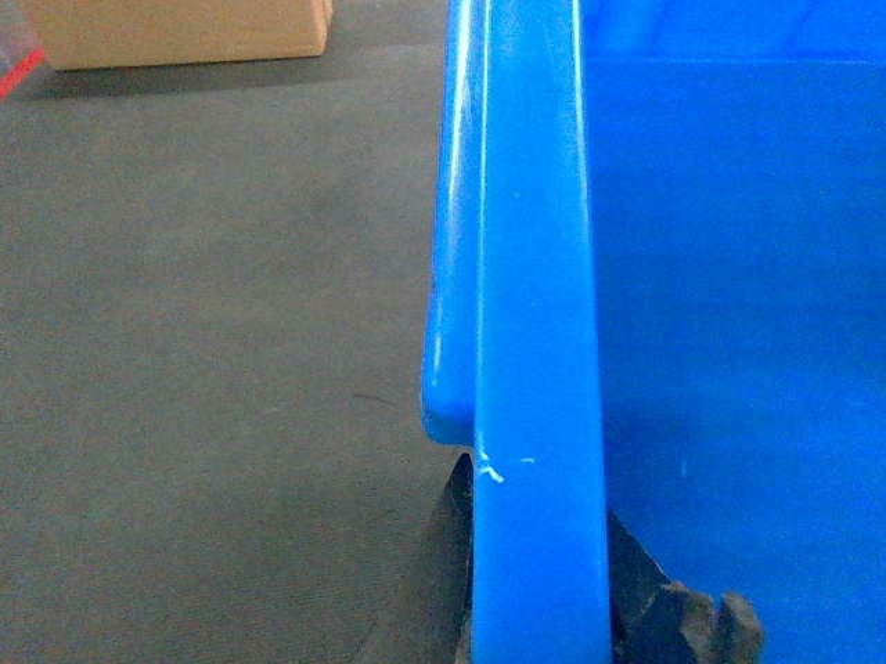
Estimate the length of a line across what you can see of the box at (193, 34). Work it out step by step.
True size ~ 38.1 cm
Edge pixels: (38, 34), (326, 34)
Size in the image = 326 - 38 = 288 px
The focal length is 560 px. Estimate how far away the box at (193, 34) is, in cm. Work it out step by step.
Depth = focal length * true size / size in the image = 560 * 38.1 / 288 = 74.1 cm
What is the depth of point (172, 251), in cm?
56.6
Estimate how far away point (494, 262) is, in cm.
7.1
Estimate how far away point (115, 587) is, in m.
0.35
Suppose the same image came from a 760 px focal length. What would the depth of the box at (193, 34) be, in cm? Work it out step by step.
Depth = focal length * true size / size in the image = 760 * 38.1 / 288 = 100.5 cm
